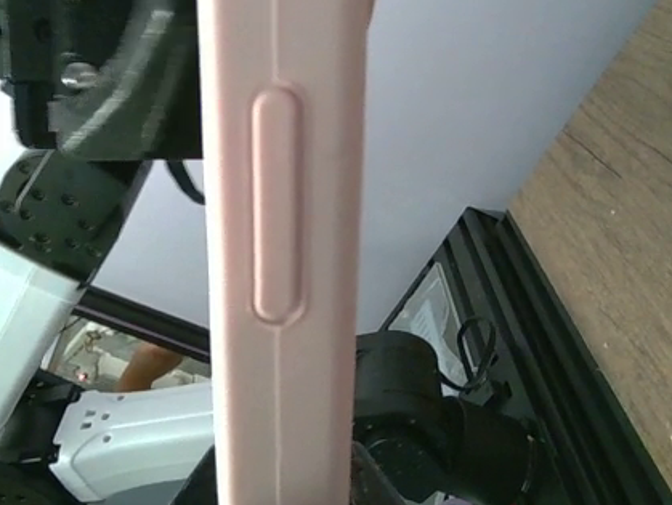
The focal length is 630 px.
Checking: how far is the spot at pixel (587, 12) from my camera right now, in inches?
Approximately 22.8 inches
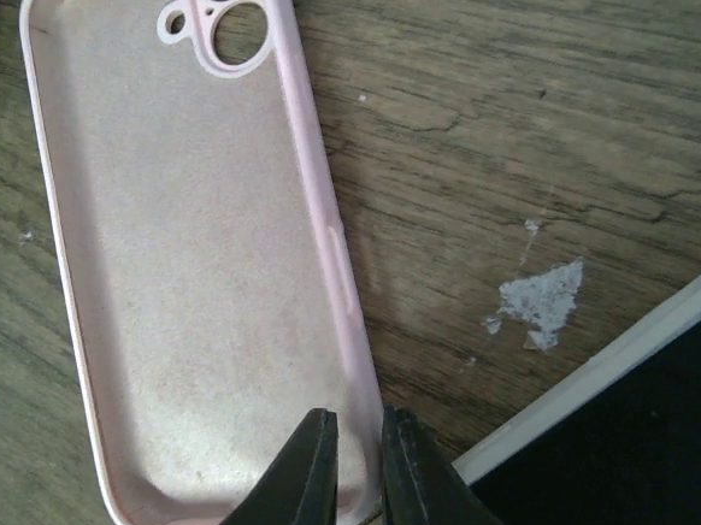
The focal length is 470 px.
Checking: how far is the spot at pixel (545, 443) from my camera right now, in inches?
Approximately 3.3 inches
